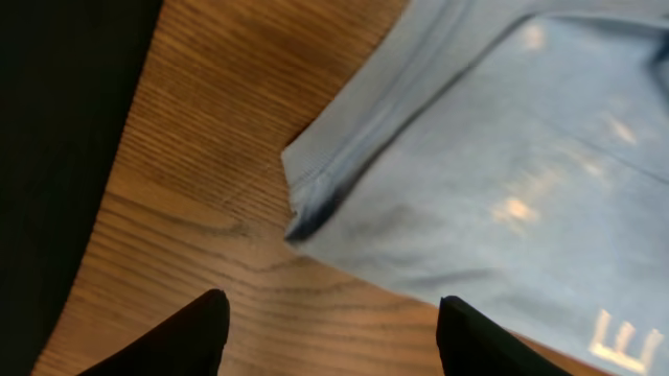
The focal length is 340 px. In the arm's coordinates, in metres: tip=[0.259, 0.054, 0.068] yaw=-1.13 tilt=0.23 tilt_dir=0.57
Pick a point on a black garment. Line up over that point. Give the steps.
Black garment: at (73, 41)
Going straight down, the gripper lands at: (338, 221)
Error right in the picture ~ -0.116 m
Error up in the picture ~ 0.082 m
Picture right, in the arm's axes = (cos(yaw), sin(yaw)) = (cos(-1.13), sin(-1.13)) = (0.427, -0.904)
Picture up, in the arm's axes = (-sin(yaw), cos(yaw)) = (0.904, 0.427)
Move = error right * picture right + error up * picture up = -0.116 * (0.427, -0.904) + 0.082 * (0.904, 0.427) = (0.025, 0.140) m
New position = tip + move = (0.259, 0.054) + (0.025, 0.140) = (0.284, 0.194) m
Length of the move = sqrt(0.025**2 + 0.140**2) = 0.142 m
Lined up before the move (within 0.02 m)? 0.142 >= 0.02, so no
